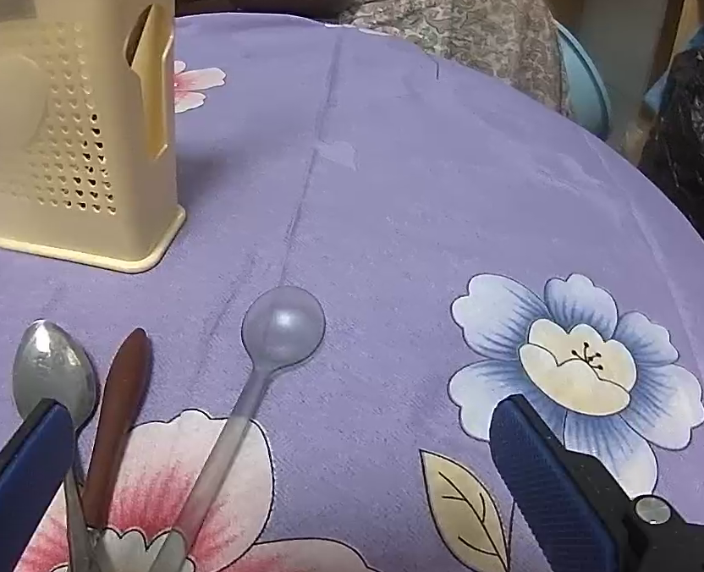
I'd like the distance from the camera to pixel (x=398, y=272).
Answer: 27.6 centimetres
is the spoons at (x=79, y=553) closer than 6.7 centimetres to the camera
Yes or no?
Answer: No
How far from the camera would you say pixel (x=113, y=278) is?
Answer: 25.0 centimetres
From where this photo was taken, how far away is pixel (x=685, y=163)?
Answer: 56.7 centimetres
